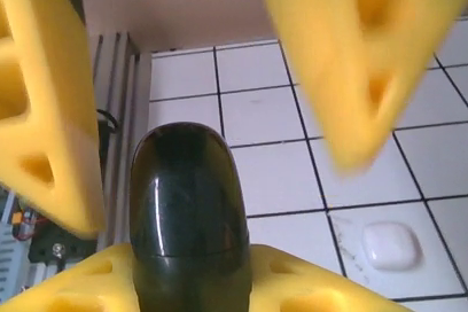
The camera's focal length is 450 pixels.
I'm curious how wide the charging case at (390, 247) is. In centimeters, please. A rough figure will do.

Around 5 cm across.

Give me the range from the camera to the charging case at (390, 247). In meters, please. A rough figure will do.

The depth is 0.43 m.

